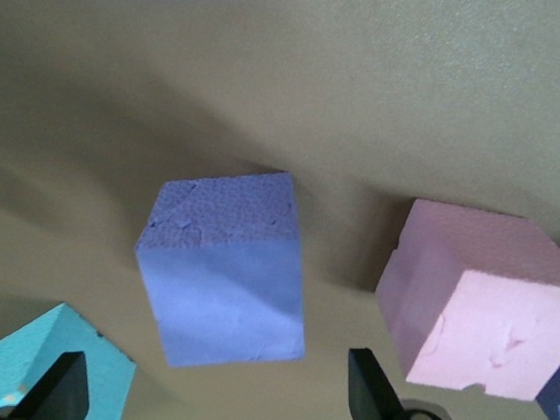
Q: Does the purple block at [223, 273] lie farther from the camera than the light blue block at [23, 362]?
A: no
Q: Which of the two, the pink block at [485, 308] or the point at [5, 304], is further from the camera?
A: The point at [5, 304] is more distant.
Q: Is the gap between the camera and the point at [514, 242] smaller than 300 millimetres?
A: yes
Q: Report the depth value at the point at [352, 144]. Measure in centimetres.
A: The camera is 20.3 centimetres from the point at [352, 144].
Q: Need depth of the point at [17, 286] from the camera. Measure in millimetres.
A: 235 millimetres.
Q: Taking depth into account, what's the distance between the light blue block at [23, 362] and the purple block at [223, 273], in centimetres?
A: It comes to 12.7 centimetres.
